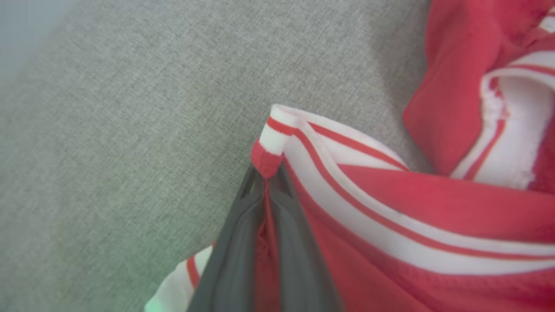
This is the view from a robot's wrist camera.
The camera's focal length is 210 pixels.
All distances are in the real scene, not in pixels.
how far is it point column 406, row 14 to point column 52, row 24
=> around 188mm
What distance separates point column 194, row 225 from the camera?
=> around 87mm
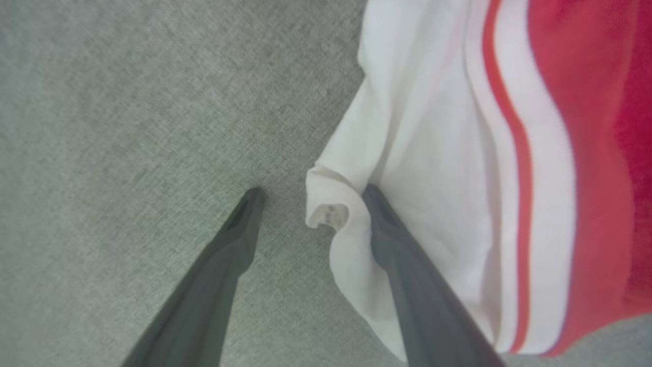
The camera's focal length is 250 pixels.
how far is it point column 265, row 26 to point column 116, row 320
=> around 156mm
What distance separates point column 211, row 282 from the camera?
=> around 65mm
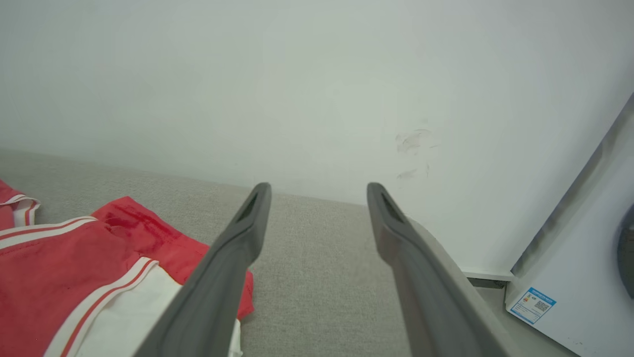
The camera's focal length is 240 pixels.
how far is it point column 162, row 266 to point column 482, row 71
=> around 710mm
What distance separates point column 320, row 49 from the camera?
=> around 511mm
